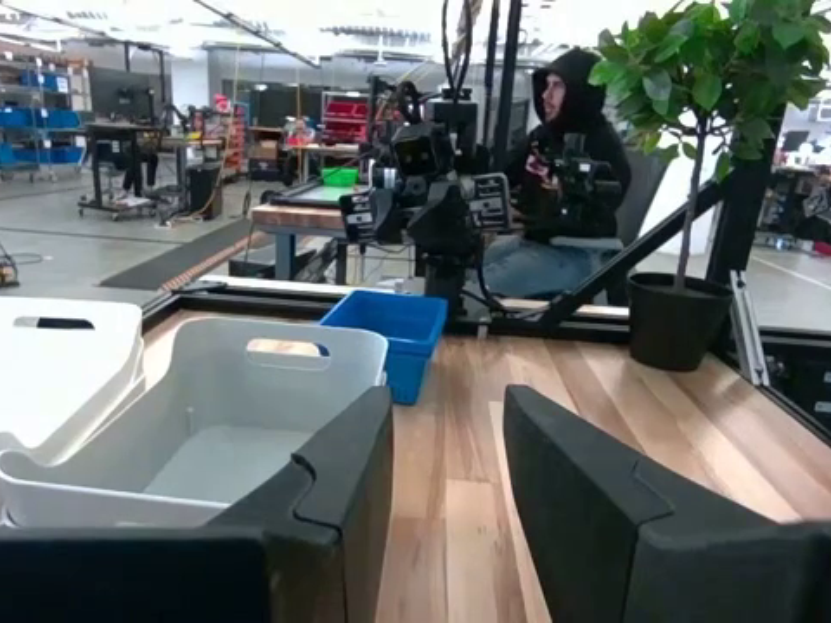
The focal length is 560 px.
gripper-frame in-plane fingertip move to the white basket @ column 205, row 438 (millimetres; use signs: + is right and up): (-176, -198)
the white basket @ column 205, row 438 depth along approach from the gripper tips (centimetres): 30.4
